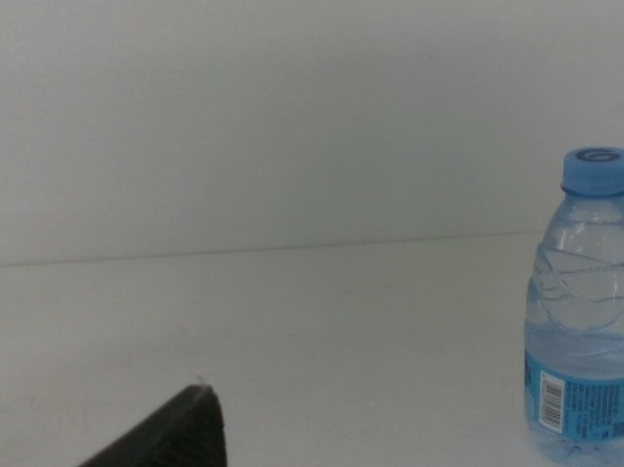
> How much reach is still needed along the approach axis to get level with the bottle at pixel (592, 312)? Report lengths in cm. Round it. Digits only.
20
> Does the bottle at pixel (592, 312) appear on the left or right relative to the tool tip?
right
